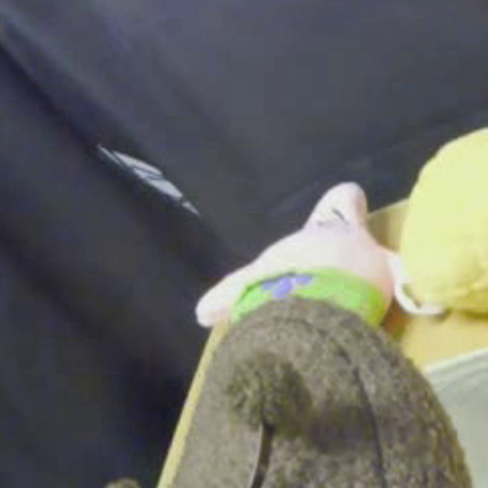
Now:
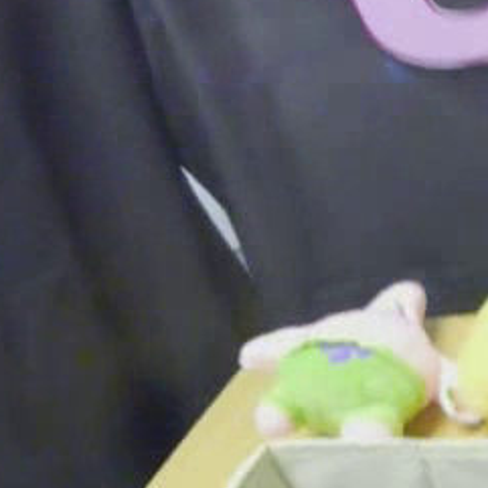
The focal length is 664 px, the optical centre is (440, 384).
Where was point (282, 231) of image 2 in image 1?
[214, 169]
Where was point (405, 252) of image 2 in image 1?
[343, 146]
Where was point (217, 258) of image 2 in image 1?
[163, 217]
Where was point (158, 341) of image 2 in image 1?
[133, 319]
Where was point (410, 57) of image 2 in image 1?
out of view
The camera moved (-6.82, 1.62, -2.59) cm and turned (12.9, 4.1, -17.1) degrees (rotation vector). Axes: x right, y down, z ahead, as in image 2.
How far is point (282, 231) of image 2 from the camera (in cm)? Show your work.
In image 1: (214, 169)
Lens distortion: too large to triangulate
Estimated depth ≈ 98.2 cm
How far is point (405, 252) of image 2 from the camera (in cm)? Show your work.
In image 1: (343, 146)
Lens distortion: too large to triangulate
Estimated depth ≈ 97.2 cm
